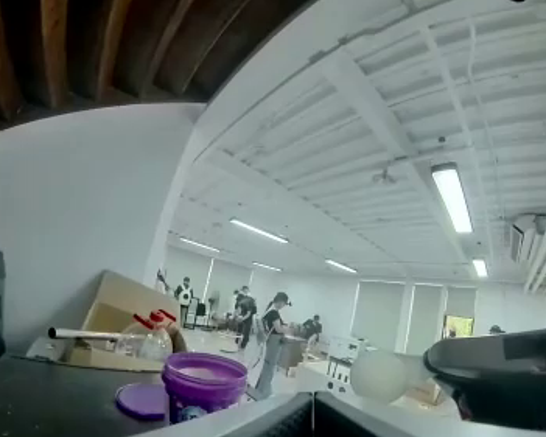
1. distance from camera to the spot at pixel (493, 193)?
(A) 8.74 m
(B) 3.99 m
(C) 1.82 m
C
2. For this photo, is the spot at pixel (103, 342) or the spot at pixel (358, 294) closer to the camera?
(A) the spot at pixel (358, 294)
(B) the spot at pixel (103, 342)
B
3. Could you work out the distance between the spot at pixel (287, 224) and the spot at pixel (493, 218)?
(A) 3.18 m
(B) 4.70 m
A
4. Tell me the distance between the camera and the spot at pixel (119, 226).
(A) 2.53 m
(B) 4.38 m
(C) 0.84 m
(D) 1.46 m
D
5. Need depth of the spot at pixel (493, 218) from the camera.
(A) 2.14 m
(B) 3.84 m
A
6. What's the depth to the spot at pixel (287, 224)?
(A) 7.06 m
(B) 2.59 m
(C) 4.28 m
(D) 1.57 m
C
